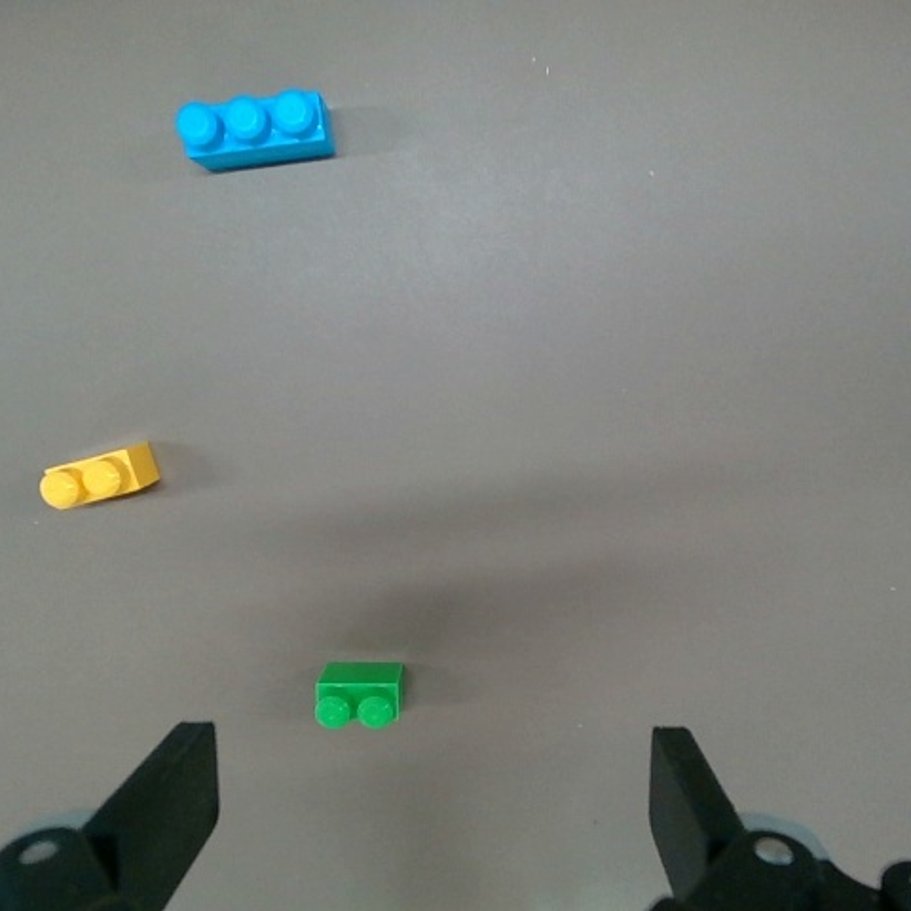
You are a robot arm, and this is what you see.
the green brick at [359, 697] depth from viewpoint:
22in
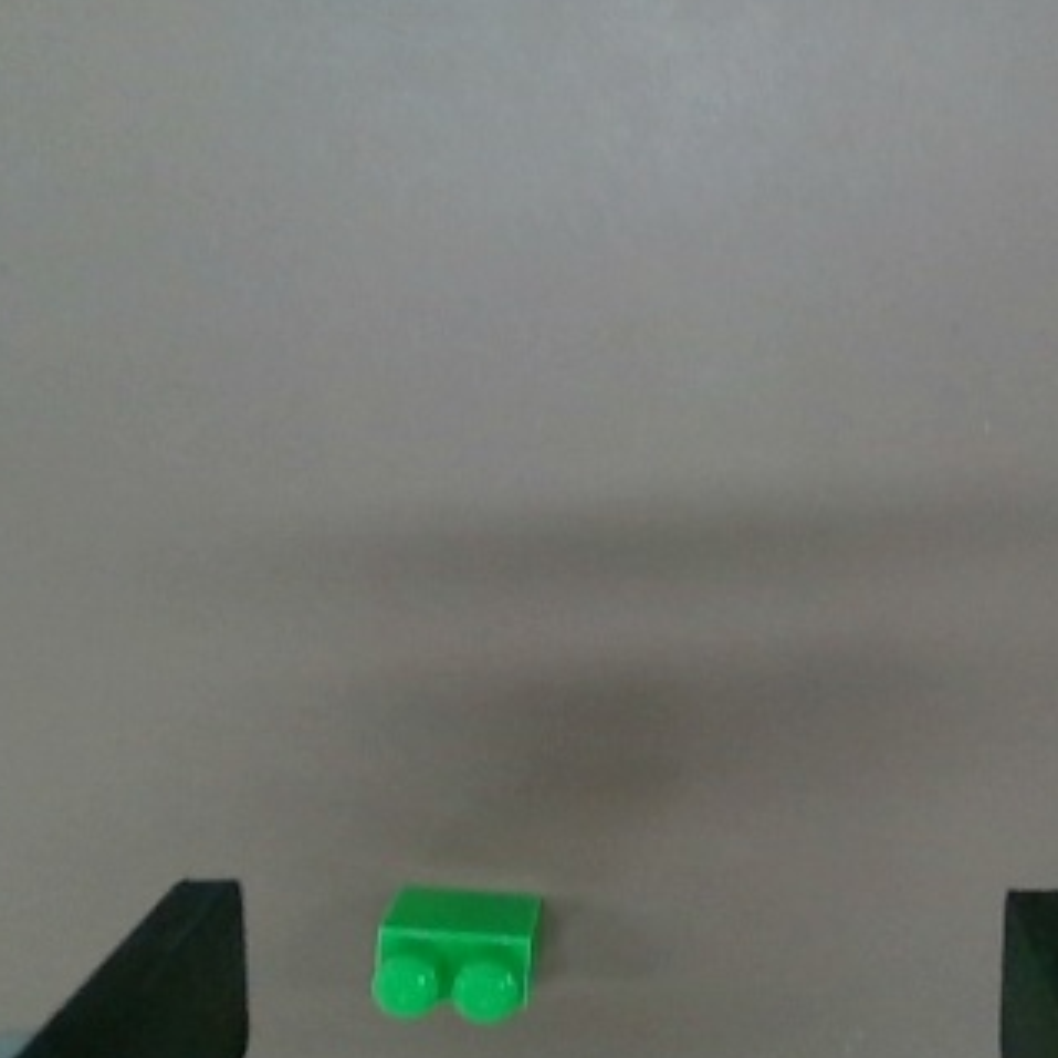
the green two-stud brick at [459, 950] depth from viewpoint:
20in
